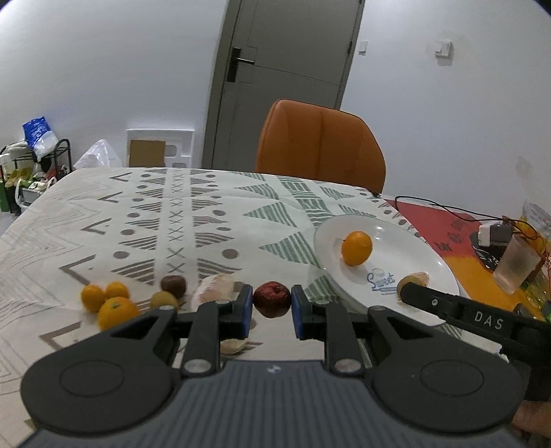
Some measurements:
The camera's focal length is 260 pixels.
What depth would a depth sensor at the camera report for the white plate? Report lengths in cm.
=> 33.8
Has the surface at x=132, y=53 got more than 46 cm of space between it and the camera? Return a boolean.
=> true
depth of the surface at x=154, y=29 relative to the orange chair at x=320, y=145, how much more
Report lengths in cm.
=> 26.3
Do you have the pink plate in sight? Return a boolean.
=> false
How far apart are the surface at x=184, y=295 and the surface at x=267, y=38 in real space, point to point? Report lengths in cm.
=> 163.6
Point to a dark red fruit.
=> x=272, y=299
